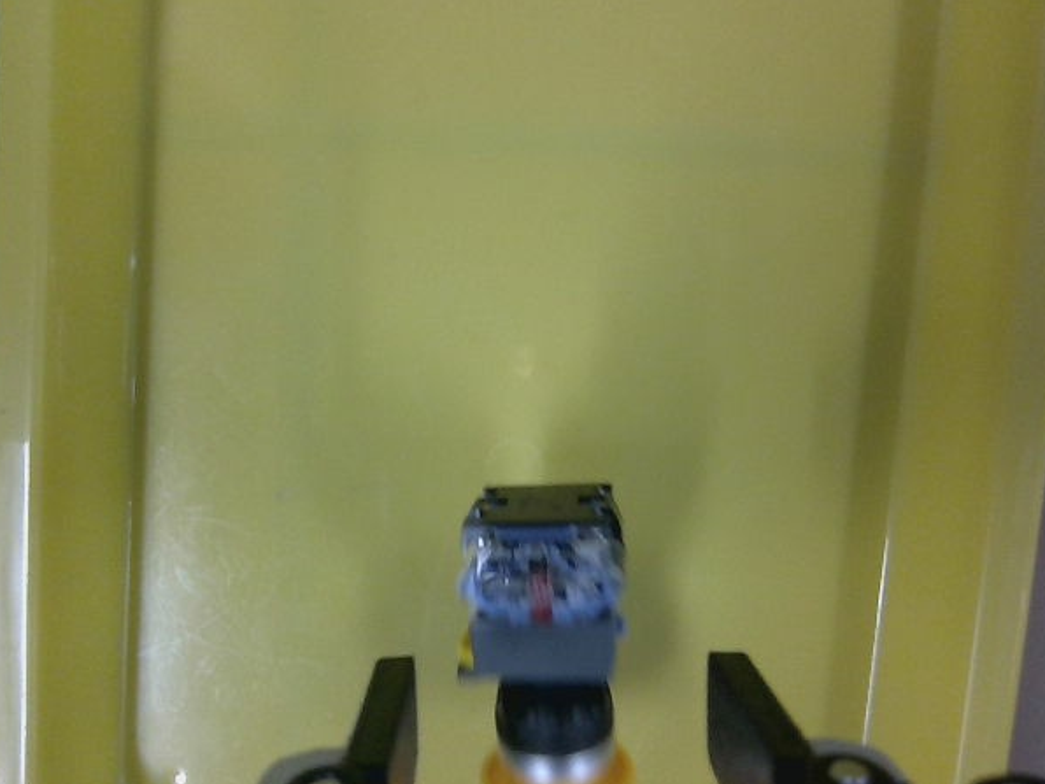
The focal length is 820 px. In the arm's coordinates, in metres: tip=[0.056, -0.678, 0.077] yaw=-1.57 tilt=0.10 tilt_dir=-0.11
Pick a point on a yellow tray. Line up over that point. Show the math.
Yellow tray: pixel (353, 255)
Going straight down, the gripper lands at: (556, 682)
Error right in the picture ≈ -0.051 m
Error up in the picture ≈ 0.098 m
Picture right, in the arm's axes = (cos(yaw), sin(yaw)) = (cos(-1.57), sin(-1.57)) = (0.001, -1.000)
Picture up, in the arm's axes = (-sin(yaw), cos(yaw)) = (1.000, 0.001)
Move = error right · picture right + error up · picture up = -0.051 · (0.001, -1.000) + 0.098 · (1.000, 0.001) = (0.098, 0.051) m
Goal = tip + move = (0.056, -0.678) + (0.098, 0.051) = (0.154, -0.627) m
Length of the move = √(0.098² + 0.051²) = 0.110 m
Already lined up (within 0.02 m)? 0.110 ≥ 0.02, so no
